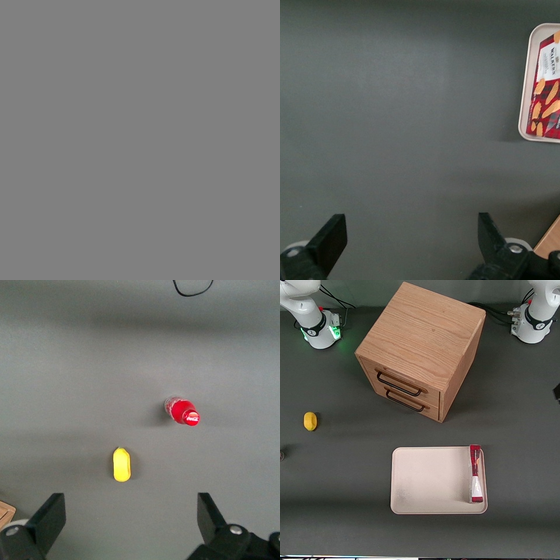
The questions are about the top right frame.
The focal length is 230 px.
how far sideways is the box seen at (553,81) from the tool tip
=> right 27.4 centimetres
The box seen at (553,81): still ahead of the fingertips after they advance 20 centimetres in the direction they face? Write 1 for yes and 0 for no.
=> 1
